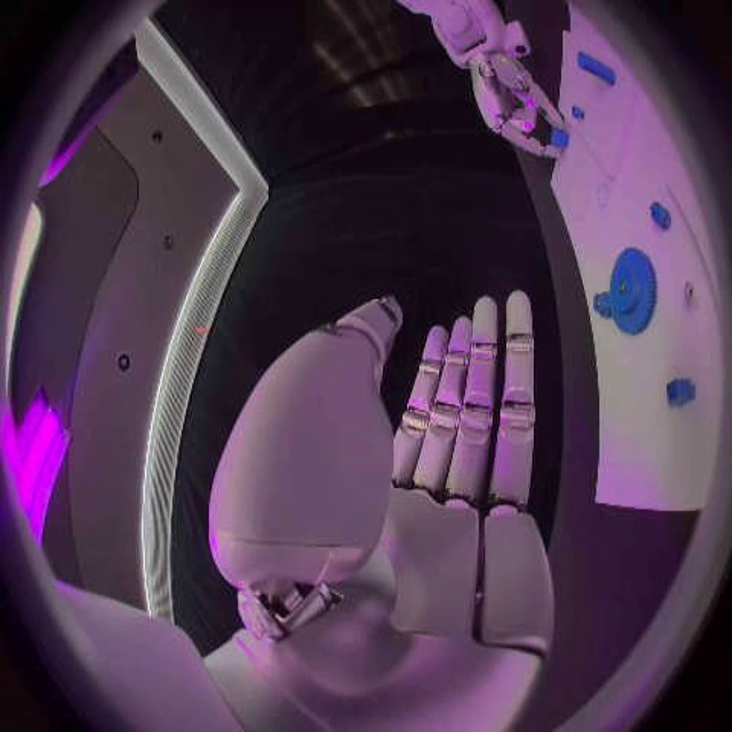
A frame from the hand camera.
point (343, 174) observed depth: 106.3 cm
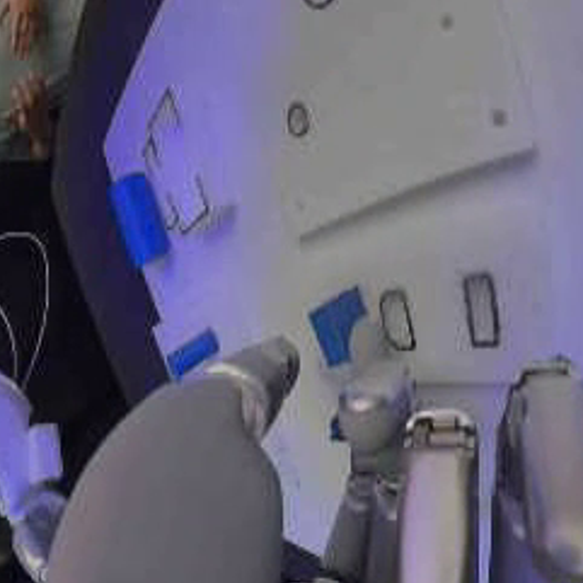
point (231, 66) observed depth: 16.5 cm
